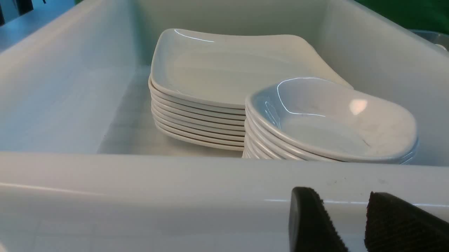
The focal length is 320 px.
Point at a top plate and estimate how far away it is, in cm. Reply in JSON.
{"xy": [212, 67], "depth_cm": 45.3}
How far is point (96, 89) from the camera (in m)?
0.379
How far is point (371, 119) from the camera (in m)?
0.271
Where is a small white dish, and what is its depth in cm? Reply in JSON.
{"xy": [339, 123], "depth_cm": 28.8}
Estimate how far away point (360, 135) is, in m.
0.270
